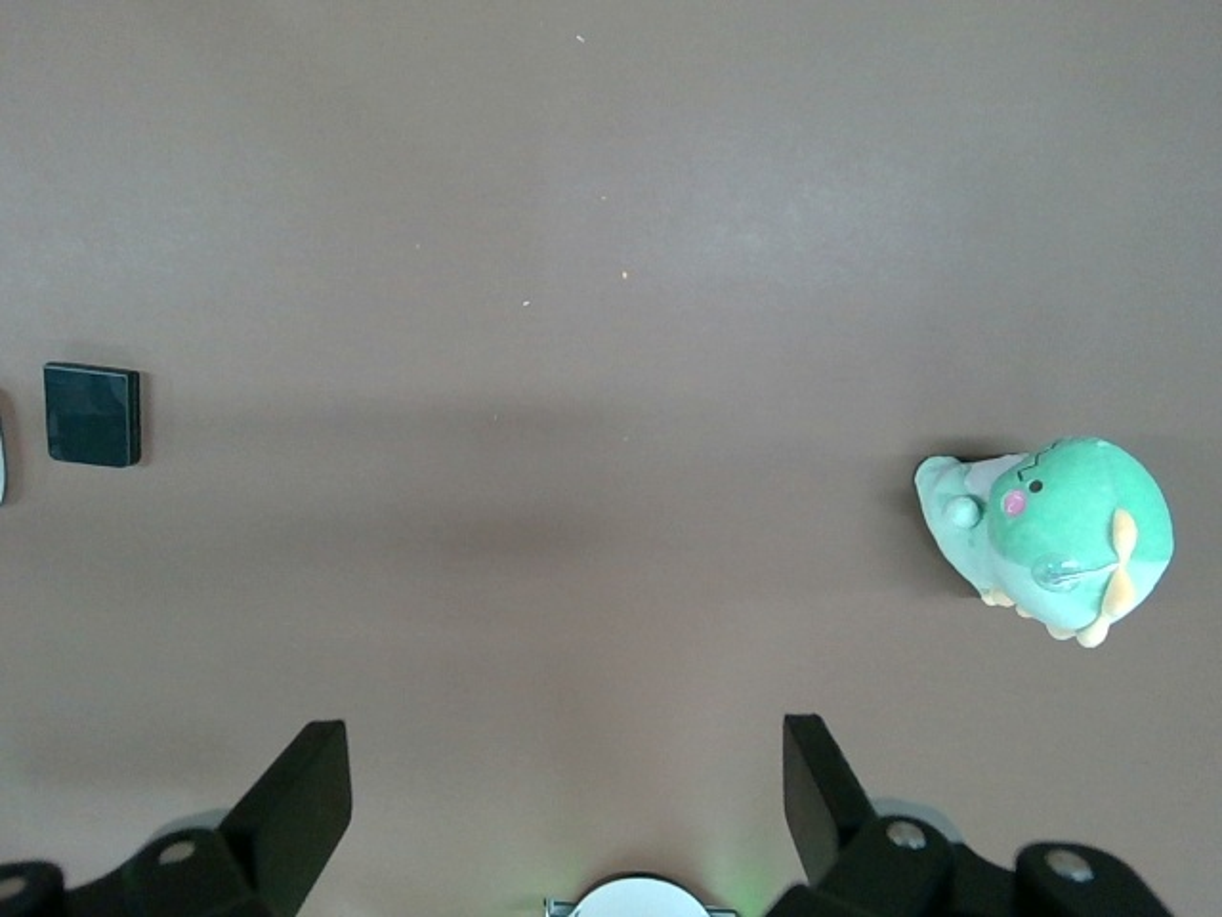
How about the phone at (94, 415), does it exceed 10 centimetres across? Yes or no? no
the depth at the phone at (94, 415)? 61.7 centimetres
